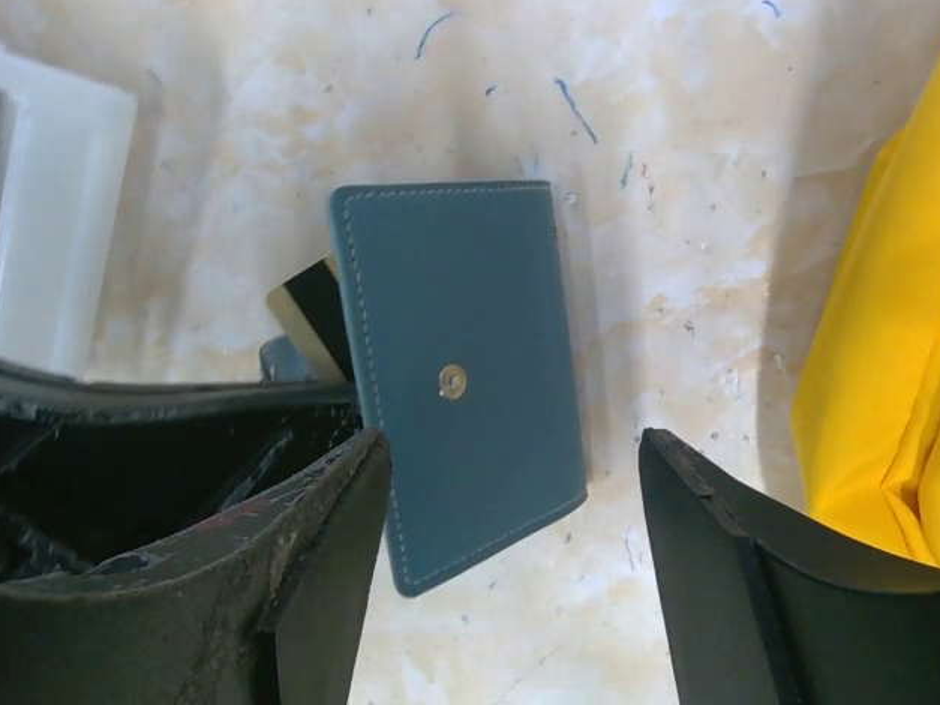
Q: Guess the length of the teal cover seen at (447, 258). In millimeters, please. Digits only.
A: 100
